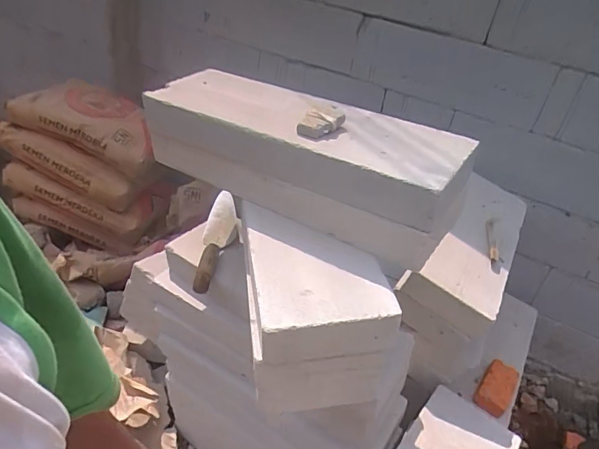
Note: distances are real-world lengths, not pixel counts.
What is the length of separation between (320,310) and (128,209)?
1.211 meters

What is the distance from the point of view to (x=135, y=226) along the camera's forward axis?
1.655 m

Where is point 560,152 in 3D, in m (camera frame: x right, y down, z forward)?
(0.721, -0.198, 1.228)

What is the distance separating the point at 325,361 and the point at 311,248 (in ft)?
0.674

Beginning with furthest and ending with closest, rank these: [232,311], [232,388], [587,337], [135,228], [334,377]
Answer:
[135,228], [587,337], [232,388], [232,311], [334,377]

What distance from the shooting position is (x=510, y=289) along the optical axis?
1.441m

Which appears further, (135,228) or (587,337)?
(135,228)

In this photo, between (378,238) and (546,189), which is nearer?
(378,238)

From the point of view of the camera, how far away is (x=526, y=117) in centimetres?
121.5

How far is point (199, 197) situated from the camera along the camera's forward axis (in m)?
1.630

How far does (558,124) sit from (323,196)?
85.1 centimetres

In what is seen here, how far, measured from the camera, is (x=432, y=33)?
3.614 feet

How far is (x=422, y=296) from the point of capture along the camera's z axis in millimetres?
941

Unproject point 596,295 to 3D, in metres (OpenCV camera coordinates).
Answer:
(0.892, 0.214, 1.335)

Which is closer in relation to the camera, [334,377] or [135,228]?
[334,377]

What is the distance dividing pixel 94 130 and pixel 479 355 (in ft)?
4.408

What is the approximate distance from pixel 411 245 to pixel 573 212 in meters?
0.892

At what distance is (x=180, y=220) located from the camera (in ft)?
5.539

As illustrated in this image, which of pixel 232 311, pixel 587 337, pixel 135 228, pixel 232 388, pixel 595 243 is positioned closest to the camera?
pixel 232 311

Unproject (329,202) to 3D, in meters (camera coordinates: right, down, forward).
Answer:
(0.048, -0.034, 0.713)

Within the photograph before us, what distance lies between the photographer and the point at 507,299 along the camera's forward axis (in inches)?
51.73

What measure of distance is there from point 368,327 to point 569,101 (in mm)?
927

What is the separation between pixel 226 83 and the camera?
2.812 ft
